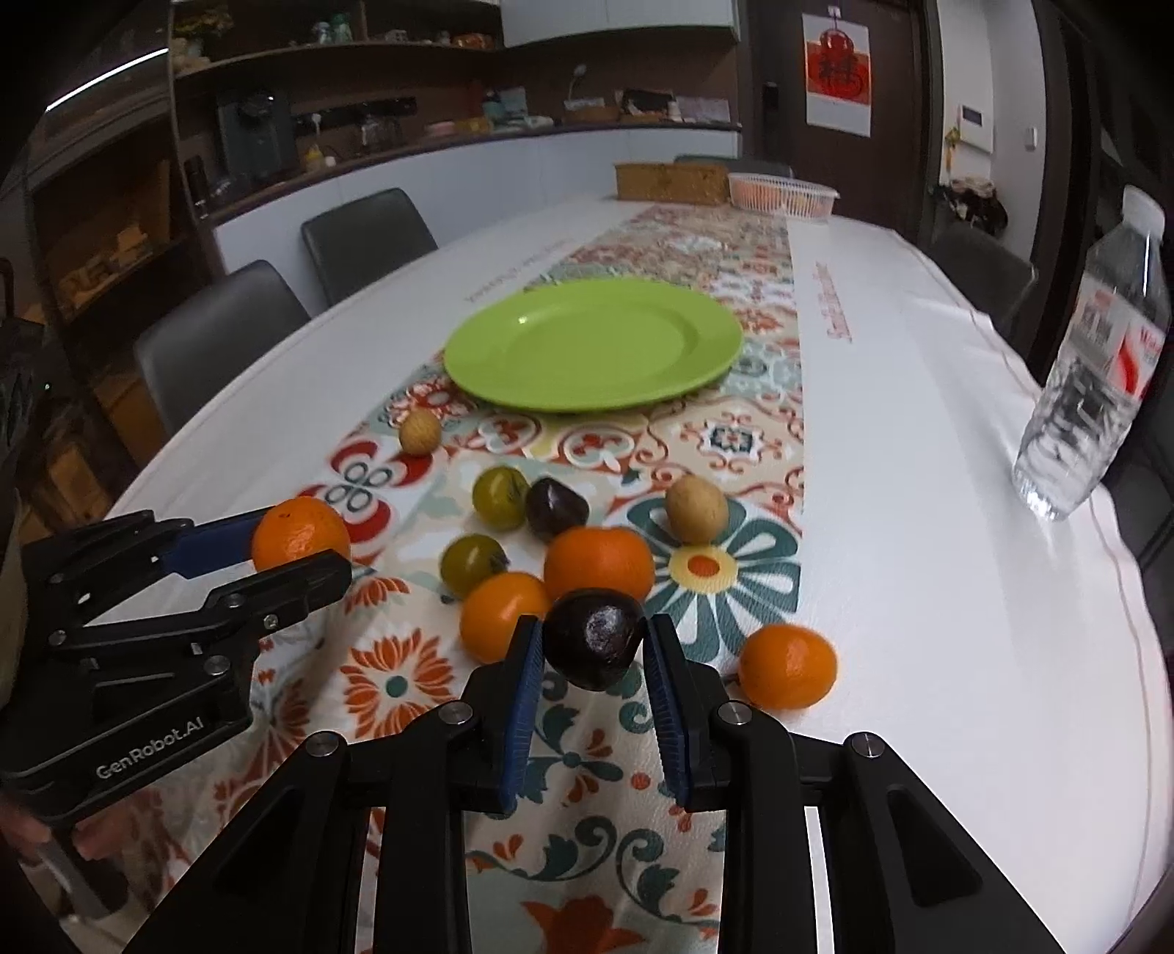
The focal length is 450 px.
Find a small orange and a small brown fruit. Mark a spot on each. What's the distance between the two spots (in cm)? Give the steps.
Small orange: pixel (789, 664), depth ≈ 12.8 cm
Small brown fruit: pixel (698, 511), depth ≈ 18.0 cm
Offset in the image plane ≈ 5.2 cm
Depth offset = 18.0 - 12.8 = 5.2 cm
Distance = √(offset in the image plane² + depth offset²) = √(5.2² + 5.2²) = 7.4 cm
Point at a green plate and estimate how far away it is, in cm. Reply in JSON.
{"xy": [609, 343], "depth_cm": 32.5}
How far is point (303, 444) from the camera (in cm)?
28.2
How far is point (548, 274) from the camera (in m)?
0.483
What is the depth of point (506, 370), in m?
0.300
